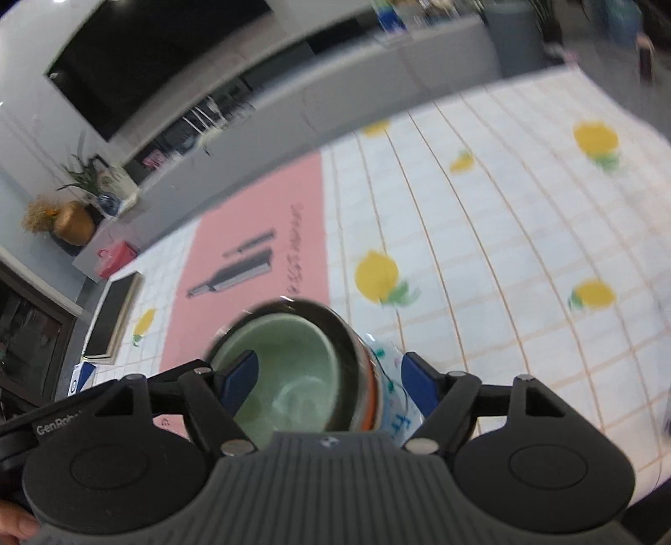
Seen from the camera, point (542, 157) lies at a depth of 295 mm.
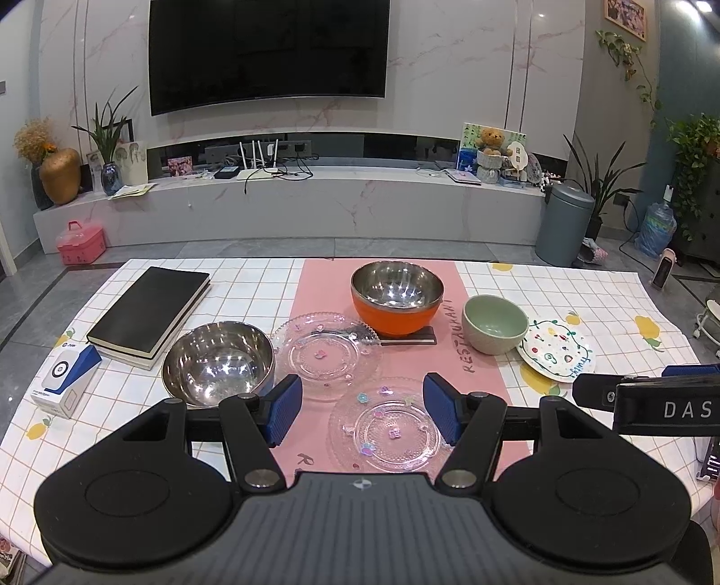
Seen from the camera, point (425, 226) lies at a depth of 1593 mm.
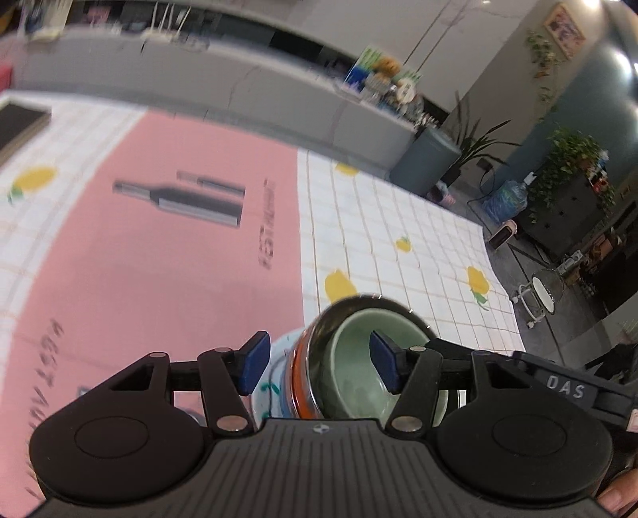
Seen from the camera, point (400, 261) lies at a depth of 460 mm.
